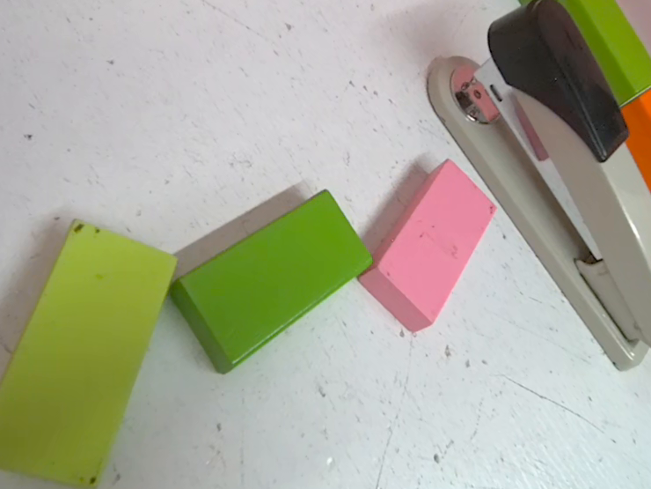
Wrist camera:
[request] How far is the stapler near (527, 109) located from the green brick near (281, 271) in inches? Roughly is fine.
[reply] 5 inches
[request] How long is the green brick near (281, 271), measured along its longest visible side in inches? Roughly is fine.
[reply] 2 inches
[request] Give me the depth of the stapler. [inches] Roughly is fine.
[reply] 9 inches
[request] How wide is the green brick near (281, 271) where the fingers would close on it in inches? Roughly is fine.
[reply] 1 inch
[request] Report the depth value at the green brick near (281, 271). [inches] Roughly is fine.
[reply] 7 inches
